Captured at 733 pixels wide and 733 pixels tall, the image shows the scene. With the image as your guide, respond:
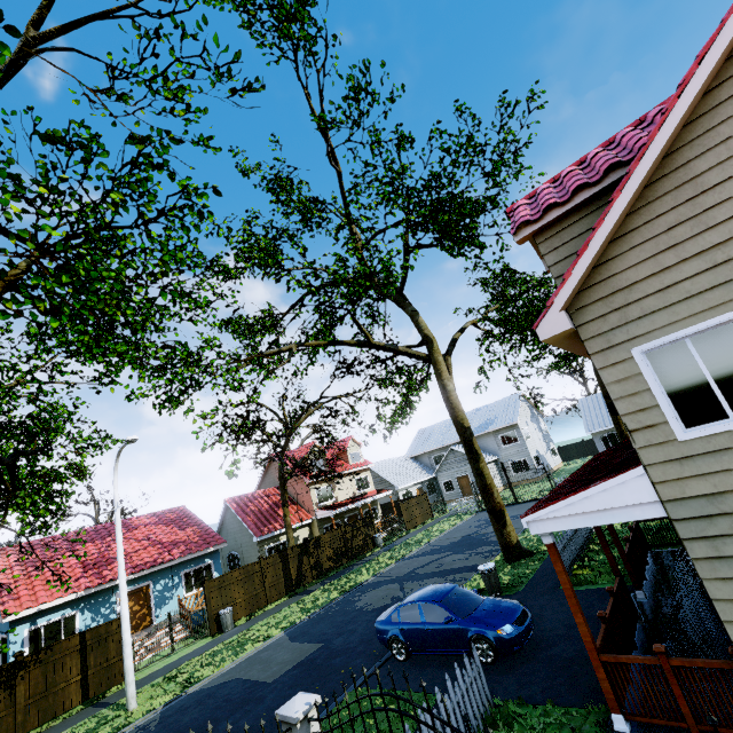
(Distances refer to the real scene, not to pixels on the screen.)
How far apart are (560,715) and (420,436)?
144 feet

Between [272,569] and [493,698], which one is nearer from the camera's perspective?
[493,698]

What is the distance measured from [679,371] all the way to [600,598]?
853cm

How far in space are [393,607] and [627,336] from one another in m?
10.8

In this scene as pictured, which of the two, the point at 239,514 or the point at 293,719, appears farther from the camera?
the point at 239,514

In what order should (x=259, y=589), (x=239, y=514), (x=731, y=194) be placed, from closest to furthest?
1. (x=731, y=194)
2. (x=259, y=589)
3. (x=239, y=514)

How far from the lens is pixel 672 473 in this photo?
507 cm

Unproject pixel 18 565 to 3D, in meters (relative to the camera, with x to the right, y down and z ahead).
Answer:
(-18.41, 10.52, 19.41)

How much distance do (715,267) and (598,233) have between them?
1494 mm

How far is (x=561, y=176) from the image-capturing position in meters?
7.24

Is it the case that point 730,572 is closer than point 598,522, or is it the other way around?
point 730,572

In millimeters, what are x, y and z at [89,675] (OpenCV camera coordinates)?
(-10990, 12264, 14562)

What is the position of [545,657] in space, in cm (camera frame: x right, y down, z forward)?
(412, 669, 841)

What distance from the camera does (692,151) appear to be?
5102 mm

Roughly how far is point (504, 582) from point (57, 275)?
1596 cm

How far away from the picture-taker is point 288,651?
1375 centimetres

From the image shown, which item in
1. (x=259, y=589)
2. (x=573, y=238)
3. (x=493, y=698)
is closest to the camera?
(x=573, y=238)

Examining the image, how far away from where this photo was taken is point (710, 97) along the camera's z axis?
16.4 ft

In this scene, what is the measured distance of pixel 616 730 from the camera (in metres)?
5.41

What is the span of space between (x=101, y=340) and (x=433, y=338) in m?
14.2

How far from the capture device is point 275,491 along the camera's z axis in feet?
105

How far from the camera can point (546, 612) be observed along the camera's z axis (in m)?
10.6

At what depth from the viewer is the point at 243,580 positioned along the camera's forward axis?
20.2 m
